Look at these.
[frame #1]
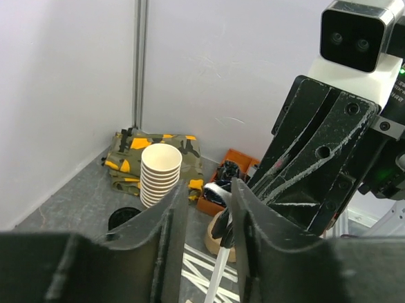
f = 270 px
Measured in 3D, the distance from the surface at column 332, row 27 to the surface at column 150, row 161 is 469 millimeters.
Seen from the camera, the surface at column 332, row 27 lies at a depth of 179 millimeters.
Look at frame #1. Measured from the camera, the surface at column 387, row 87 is 181 millimeters away.
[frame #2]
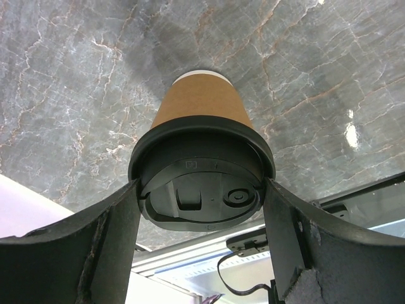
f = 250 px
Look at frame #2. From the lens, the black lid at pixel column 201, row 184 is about 135 millimeters away.
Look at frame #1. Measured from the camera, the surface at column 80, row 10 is 610 millimeters away.
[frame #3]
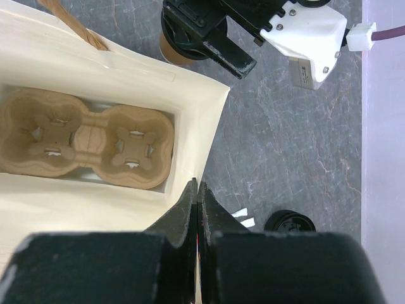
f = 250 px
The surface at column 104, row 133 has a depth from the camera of 319 millimeters.
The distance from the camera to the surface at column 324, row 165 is 529 millimeters.
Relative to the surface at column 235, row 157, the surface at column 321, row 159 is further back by 72 millimeters.
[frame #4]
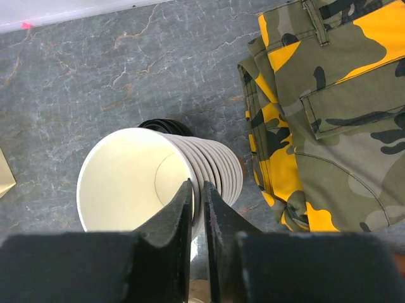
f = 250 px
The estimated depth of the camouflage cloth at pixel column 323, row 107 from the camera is 292 millimeters.
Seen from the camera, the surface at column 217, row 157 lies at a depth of 201 millimeters.
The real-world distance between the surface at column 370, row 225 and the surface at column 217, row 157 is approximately 217 millimeters.
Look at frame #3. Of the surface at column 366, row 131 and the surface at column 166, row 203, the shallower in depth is the surface at column 166, row 203.
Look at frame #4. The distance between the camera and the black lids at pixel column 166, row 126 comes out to 337 millimeters.
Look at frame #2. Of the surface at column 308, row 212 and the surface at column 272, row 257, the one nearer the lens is the surface at column 308, row 212.
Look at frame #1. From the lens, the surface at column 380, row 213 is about 873 millimeters away.
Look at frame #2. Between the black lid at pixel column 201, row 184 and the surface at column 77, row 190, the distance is 229 millimeters.
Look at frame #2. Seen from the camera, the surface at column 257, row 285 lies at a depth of 371 millimeters.
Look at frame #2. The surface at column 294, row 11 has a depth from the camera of 173 millimeters.
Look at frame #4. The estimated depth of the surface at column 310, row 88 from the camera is 296 millimeters.
